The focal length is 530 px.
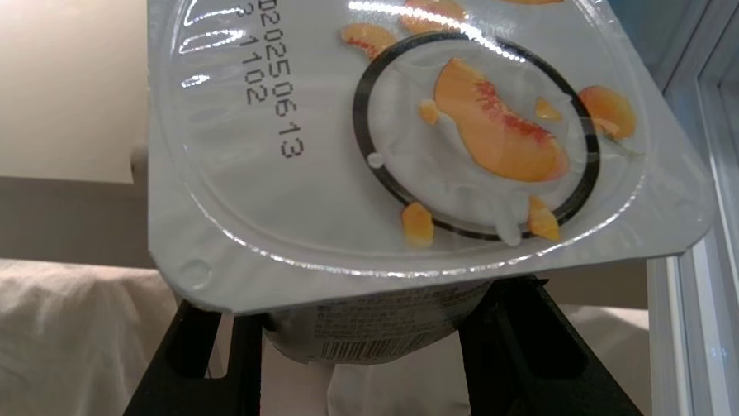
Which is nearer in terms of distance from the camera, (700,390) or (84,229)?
(700,390)

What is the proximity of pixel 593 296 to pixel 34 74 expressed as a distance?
526 millimetres

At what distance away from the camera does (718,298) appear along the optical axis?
24.9cm

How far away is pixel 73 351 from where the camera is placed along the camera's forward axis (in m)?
0.667

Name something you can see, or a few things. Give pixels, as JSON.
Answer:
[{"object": "cup", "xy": [359, 109]}]

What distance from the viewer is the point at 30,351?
67.0 cm

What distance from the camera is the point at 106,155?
1.279ft

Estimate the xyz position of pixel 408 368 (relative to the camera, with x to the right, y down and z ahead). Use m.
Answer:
(0.049, 0.207, 0.688)

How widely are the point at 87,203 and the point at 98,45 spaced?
0.222 m

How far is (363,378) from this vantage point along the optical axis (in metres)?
0.710

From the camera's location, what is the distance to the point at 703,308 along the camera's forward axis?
0.817 feet

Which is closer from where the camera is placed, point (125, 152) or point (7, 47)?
point (125, 152)

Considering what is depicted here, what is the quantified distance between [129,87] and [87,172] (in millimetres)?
124

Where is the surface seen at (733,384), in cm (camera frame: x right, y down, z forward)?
(13.7, 6.7, 21.4)

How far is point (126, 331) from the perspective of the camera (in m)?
0.655

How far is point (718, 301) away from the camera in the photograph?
9.76 inches

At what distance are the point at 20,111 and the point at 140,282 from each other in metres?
0.283

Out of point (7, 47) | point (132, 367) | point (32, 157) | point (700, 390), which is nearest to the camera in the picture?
point (700, 390)
